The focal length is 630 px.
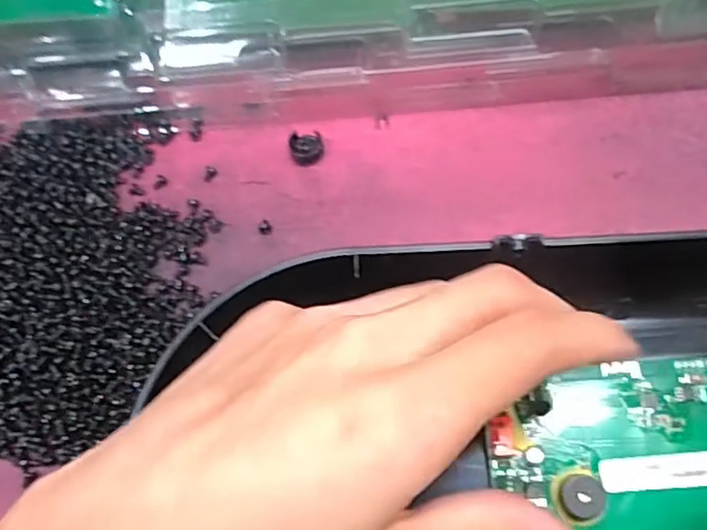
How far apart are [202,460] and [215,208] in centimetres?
13.9

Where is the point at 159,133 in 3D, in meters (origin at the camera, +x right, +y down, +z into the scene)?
(-0.086, -0.058, 0.281)

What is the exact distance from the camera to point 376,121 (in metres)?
0.28

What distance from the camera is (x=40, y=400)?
0.23 meters

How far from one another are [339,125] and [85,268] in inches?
4.74

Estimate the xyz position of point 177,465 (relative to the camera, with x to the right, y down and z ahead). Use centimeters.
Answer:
(-4.1, 4.7, 14.8)

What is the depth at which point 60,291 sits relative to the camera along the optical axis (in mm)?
241

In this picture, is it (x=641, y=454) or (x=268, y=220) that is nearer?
(x=641, y=454)

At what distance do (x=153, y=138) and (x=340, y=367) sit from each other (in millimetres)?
177

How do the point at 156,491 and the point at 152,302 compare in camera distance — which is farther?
the point at 152,302

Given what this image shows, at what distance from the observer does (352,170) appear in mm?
270

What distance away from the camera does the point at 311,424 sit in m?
0.14

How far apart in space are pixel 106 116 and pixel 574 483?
0.784ft

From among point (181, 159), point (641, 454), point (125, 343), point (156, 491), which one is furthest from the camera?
point (181, 159)

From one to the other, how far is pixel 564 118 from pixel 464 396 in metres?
0.18

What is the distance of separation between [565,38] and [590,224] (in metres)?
0.08

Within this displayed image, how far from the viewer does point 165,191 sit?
10.62 inches

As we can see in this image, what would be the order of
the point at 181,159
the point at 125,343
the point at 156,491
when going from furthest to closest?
the point at 181,159 > the point at 125,343 > the point at 156,491

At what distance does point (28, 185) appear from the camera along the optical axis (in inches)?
10.29

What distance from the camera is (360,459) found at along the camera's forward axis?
5.37 inches

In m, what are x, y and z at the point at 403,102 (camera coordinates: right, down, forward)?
(0.022, -0.072, 0.280)

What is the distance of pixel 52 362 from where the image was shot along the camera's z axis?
23.1 cm

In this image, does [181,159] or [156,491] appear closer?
[156,491]
